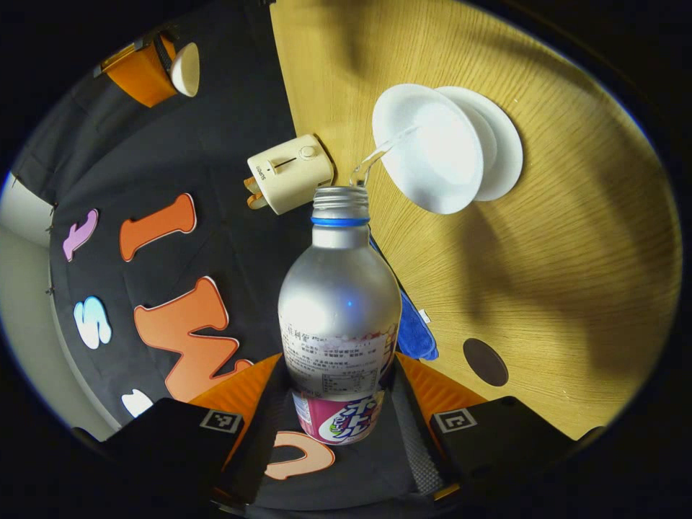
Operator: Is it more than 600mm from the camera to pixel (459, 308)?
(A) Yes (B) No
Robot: (B) No
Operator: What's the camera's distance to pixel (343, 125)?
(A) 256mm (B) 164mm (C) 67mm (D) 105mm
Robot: (A) 256mm
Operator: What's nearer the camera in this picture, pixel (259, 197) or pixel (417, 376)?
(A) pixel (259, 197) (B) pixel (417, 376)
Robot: (B) pixel (417, 376)
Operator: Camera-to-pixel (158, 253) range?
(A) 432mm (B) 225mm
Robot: (A) 432mm
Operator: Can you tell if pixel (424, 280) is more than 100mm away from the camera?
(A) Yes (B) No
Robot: (A) Yes
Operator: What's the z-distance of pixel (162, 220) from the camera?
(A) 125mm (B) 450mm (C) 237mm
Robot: (B) 450mm
